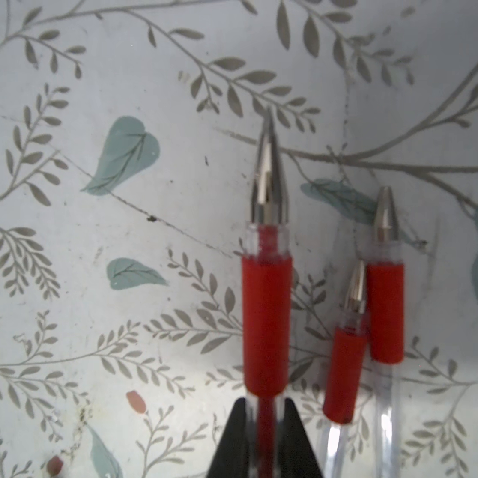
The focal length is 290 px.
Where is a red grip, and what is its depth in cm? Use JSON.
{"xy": [385, 275], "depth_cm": 8.8}
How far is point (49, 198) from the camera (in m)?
0.106
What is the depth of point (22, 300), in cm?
11.3
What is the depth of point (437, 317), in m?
0.096
